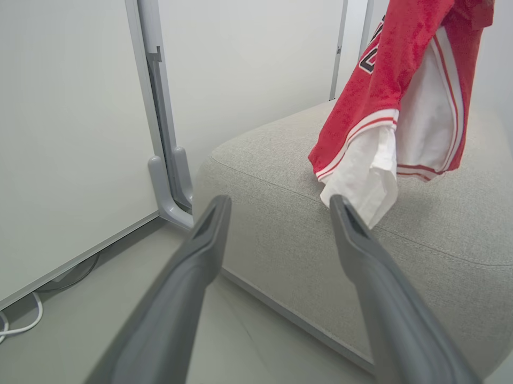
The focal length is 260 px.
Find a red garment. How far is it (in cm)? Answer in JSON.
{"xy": [436, 22], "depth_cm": 21.3}
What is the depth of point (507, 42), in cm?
100.9
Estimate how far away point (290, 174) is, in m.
0.411
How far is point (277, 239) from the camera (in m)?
0.403
